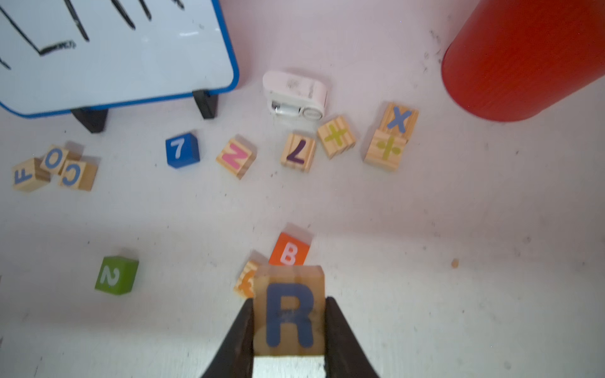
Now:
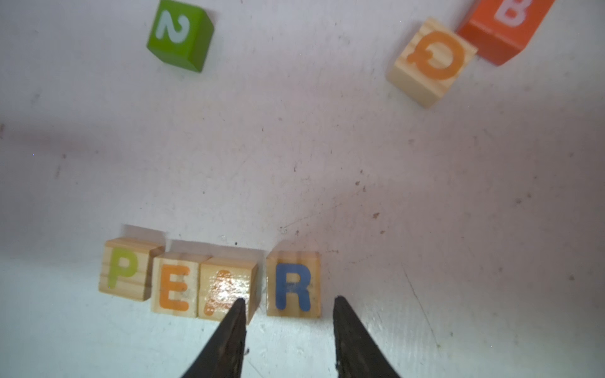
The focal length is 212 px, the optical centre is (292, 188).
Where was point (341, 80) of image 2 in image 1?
[214, 288]
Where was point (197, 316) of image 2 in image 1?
out of view
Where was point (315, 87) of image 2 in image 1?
[199, 293]
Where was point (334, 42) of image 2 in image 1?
[209, 264]
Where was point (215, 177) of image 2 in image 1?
[140, 362]
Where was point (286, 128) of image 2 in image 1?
[183, 323]
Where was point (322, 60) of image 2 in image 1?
[203, 275]
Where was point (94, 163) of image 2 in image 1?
[63, 358]
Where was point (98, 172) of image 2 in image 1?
[65, 365]
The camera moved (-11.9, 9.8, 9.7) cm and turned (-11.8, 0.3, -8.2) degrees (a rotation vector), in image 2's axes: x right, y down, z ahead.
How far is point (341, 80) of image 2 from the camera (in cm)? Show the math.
Match in image 1: (214, 288)
Lens distortion: small, but non-square pixels can throw off triangulation
Estimated depth ≈ 13.1 cm
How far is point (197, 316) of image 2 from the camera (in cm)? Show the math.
Match in image 1: out of view, so can't triangulate
Estimated depth ≈ 12.3 cm
